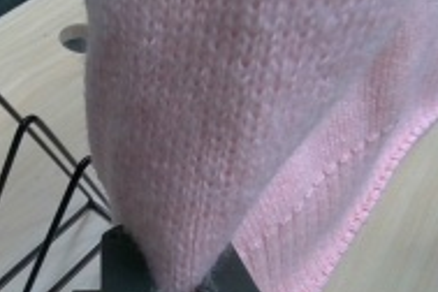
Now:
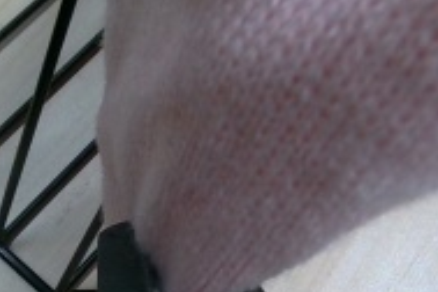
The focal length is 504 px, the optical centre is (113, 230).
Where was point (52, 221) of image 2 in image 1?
out of view
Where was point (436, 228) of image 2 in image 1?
out of view
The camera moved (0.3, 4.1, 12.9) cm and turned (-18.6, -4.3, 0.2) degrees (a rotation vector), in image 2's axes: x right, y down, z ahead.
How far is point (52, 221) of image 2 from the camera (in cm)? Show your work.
Same point in image 1: out of view, so can't triangulate
Estimated depth ≈ 19.9 cm
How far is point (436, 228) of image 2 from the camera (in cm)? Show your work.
Same point in image 1: out of view, so can't triangulate
Estimated depth ≈ 20.5 cm
